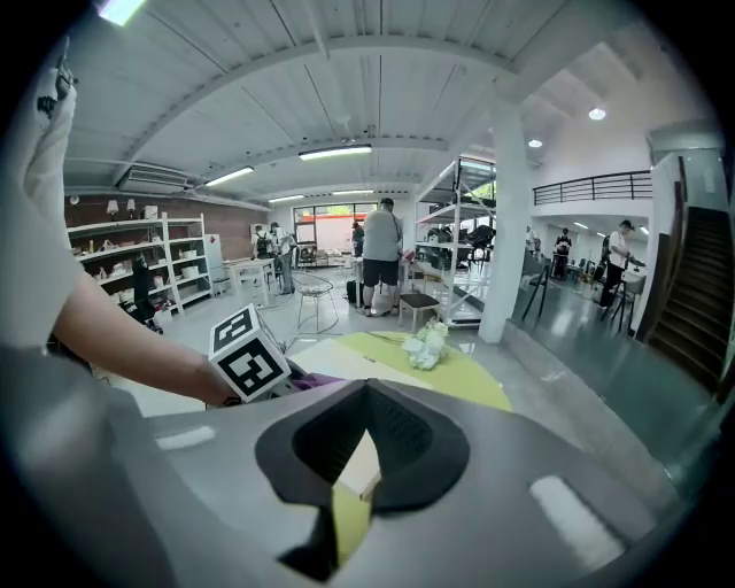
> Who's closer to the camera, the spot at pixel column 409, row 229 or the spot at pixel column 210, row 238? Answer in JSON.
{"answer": "spot at pixel column 210, row 238"}
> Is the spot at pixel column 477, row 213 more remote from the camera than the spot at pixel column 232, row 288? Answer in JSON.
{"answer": false}
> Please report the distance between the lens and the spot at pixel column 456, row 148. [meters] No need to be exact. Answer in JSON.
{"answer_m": 2.1}
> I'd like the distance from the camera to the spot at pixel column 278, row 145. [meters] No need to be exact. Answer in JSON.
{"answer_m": 2.2}
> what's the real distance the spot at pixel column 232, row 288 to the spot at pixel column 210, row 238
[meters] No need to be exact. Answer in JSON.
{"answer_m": 1.4}
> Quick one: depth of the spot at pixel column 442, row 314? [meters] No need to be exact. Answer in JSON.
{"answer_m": 2.0}
